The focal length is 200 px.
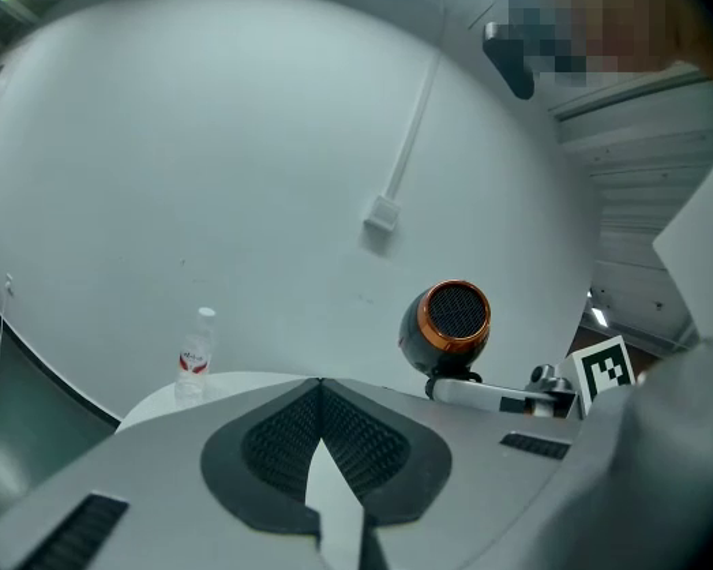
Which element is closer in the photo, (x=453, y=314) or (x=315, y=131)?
(x=453, y=314)

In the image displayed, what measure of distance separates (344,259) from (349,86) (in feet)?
1.941

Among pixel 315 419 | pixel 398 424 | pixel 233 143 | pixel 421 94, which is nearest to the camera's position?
pixel 398 424

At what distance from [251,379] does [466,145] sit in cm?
111.3

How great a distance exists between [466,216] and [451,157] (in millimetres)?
226

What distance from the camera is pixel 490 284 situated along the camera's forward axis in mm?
823

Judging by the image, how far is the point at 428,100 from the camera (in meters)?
0.602

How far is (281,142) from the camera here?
0.504m

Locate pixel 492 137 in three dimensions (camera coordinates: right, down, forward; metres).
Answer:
(0.617, -0.629, 0.710)

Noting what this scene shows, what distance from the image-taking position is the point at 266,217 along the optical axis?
0.536 m

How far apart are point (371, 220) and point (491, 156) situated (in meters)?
0.656

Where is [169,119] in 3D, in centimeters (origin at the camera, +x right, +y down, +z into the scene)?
(-57.5, -53.3, 37.4)

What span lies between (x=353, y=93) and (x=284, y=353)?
899mm

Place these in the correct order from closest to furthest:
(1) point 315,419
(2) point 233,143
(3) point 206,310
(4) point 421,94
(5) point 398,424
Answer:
(5) point 398,424 < (1) point 315,419 < (3) point 206,310 < (2) point 233,143 < (4) point 421,94

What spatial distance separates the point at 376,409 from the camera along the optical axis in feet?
0.257

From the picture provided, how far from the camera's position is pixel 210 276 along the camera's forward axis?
52.0 centimetres

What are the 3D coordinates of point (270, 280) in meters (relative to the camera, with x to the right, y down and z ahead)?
(-0.253, -0.013, 0.573)

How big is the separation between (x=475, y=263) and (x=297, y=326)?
70.7 centimetres

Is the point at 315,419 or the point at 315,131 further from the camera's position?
the point at 315,131

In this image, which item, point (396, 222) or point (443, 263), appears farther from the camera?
point (443, 263)

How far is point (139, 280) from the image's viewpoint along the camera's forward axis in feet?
1.471

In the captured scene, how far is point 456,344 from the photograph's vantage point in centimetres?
15.4

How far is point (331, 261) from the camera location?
61.5 cm
